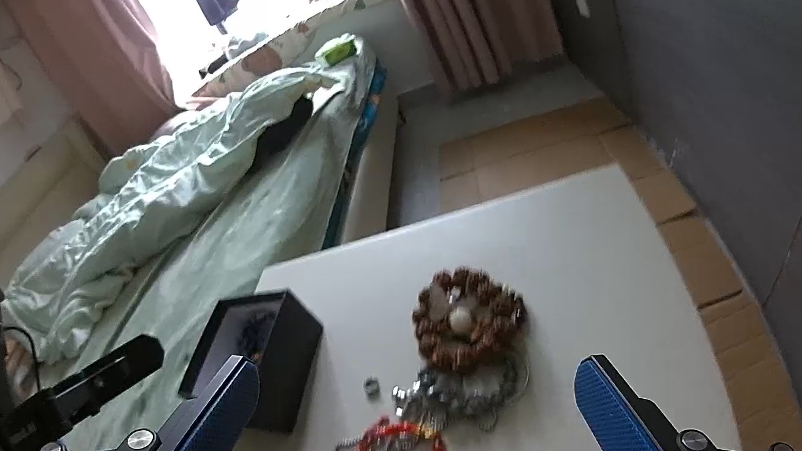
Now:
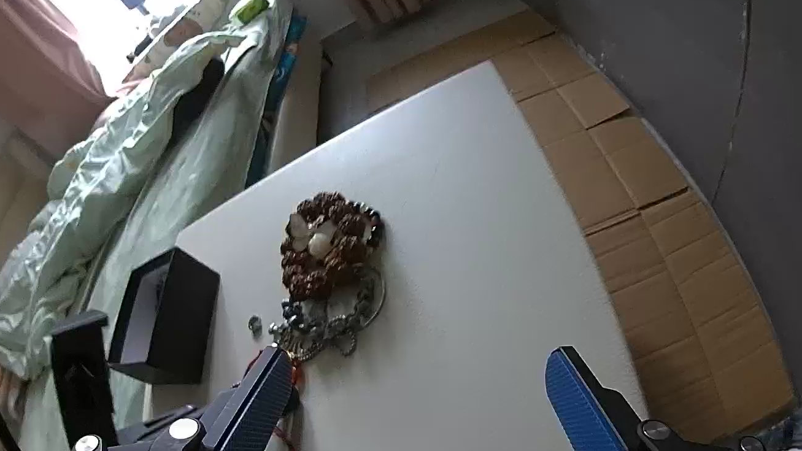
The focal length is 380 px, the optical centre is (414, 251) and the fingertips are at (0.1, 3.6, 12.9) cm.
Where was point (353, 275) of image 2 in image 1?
[502, 356]
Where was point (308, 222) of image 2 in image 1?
[448, 295]
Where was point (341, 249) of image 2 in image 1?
[495, 331]
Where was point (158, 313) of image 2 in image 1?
[256, 353]
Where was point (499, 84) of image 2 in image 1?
[630, 190]
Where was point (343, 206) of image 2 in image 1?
[491, 286]
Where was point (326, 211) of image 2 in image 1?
[472, 288]
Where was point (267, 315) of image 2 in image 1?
[387, 378]
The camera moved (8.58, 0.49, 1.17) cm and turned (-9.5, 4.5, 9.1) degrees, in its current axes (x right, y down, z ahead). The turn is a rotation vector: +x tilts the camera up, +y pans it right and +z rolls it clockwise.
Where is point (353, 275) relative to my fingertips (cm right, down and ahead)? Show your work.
Match in image 1: (502, 356)
Lens distortion: small
Without the rotation = (502, 356) rotated by (9.5, -4.5, -9.1) degrees = (479, 278)
Shift in x = 479 − 353 = 126 px
Pixels from centre = 479 − 414 = 65 px
Depth = (focal length × move right − pixels from centre × move ahead) / shift = (380 × 8.58 − 65 × 1.17) / 126 = (3260.4 − 76.05) / 126 = 3184.35 / 126 = 25.3 cm
Right of the camera = (x − centre x) × depth / focal length = (353 − 414) × 25.3 / 380 = -4.1 cm
Down from the camera = (y − centre y) × depth / focal length = (275 − 251) × 25.3 / 380 = 1.6 cm
From the fingertips = (right, down, depth) − fingertips = (-4.1, 1.6, 25.3) − (0.1, 3.6, 12.9) = (-4.2, -2.0, 12.4) cm
Would closing now pinch that exact spot? no
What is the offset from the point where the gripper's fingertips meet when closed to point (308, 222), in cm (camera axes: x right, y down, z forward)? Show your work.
Match in image 1: (448, 295)
Lens distortion: small
Without the rotation = (448, 295) rotated by (9.5, -4.5, -9.1) degrees = (420, 228)
Shift in x = 420 − 308 = 112 px
Pixels from centre = 420 − 414 = 6 px
Depth = (focal length × move right − pixels from centre × move ahead) / shift = (380 × 8.58 − 6 × 1.17) / 112 = (3260.4 − 7.02) / 112 = 3253.38 / 112 = 29.0 cm
Right of the camera ≈ -8.3 cm
Down from the camera ≈ -2.3 cm
From the fingertips = (right, down, depth) − fingertips = (-8.3, -2.3, 29.0) − (0.1, 3.6, 12.9) = (-8.4, -5.9, 16.1) cm
Would closing now pinch that exact spot? no
